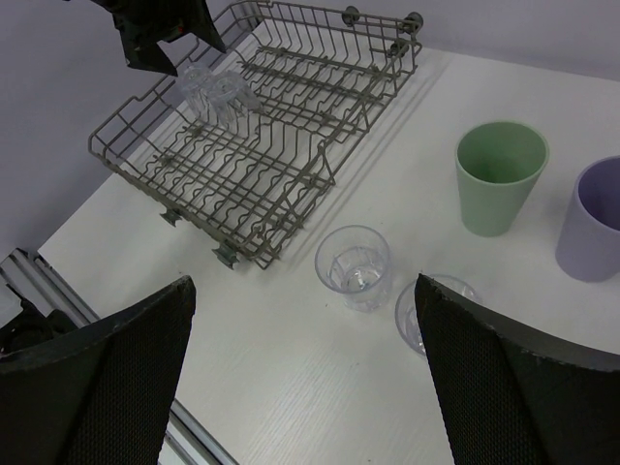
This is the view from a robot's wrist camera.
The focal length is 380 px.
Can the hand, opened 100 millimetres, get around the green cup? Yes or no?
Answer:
yes
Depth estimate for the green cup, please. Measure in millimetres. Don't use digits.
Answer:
four hundred twenty-seven millimetres
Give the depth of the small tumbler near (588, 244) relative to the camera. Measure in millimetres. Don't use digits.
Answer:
three hundred fifty-two millimetres
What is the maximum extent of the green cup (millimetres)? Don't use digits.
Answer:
one hundred thirty millimetres
